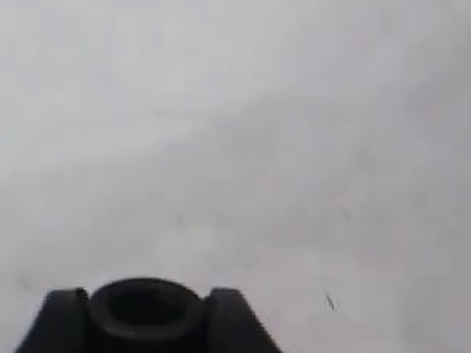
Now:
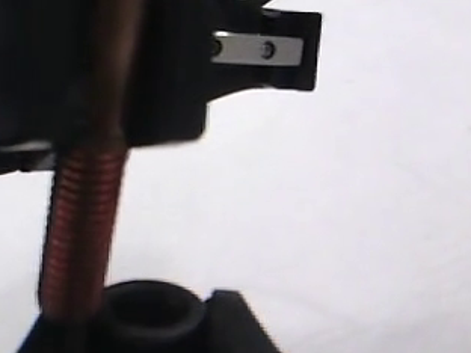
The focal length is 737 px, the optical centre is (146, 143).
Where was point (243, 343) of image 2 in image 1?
on the gripper
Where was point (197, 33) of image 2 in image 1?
moved
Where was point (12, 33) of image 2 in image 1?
moved
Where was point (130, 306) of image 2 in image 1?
on the gripper
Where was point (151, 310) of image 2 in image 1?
on the gripper
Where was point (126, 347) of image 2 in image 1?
on the gripper
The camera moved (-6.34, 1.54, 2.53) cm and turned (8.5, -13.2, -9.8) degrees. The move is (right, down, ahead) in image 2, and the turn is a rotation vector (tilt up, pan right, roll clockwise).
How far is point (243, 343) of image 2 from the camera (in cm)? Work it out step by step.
Same point in image 1: it moves with the camera, so can't triangulate
Depth by eye ≈ 9.7 cm
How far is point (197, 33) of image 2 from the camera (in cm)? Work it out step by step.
Same point in image 1: it moved, so can't triangulate
Depth by eye ≈ 9.8 cm
